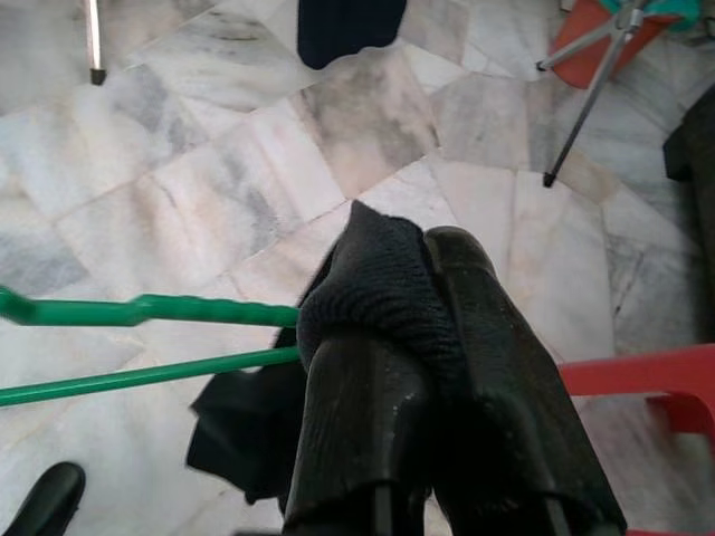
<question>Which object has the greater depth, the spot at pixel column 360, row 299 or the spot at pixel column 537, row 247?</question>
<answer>My answer is the spot at pixel column 537, row 247.</answer>
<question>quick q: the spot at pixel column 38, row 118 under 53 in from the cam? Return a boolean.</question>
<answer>true</answer>
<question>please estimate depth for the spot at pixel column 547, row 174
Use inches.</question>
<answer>43.7 in from the camera.</answer>
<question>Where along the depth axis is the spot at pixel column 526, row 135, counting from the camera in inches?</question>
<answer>Its depth is about 46.3 in.</answer>
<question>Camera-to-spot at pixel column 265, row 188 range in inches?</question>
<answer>Around 38.0 in.</answer>
